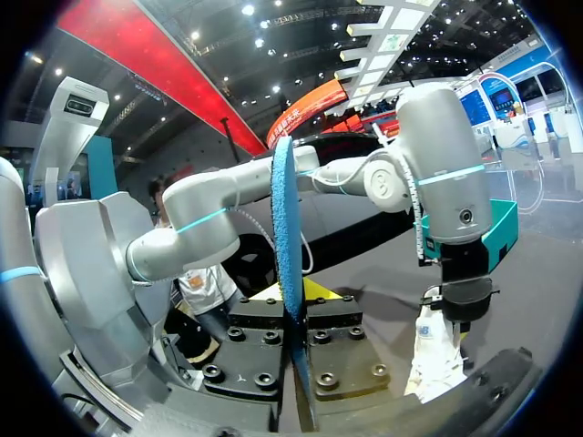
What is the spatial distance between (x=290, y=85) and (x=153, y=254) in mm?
6747

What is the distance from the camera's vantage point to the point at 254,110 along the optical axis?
5.990m

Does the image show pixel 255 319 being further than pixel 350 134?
No

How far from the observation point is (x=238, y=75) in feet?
14.686

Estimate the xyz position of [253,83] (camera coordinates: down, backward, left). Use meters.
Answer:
(-3.925, -4.977, 1.305)

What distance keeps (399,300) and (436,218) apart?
45.8cm

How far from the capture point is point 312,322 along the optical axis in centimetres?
7.4

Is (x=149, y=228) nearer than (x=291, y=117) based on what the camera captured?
Yes

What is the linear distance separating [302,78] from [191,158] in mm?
4630

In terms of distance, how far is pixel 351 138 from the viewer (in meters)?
2.505

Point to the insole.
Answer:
[282, 219]

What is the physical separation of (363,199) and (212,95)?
5.109 meters

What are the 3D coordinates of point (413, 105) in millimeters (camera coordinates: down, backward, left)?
(-118, -166, -133)

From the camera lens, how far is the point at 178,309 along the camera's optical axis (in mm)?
1483

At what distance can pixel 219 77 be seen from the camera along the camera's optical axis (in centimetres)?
430.4

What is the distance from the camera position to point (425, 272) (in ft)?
1.825

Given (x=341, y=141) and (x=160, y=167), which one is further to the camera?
(x=160, y=167)

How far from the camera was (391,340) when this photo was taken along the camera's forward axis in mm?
370
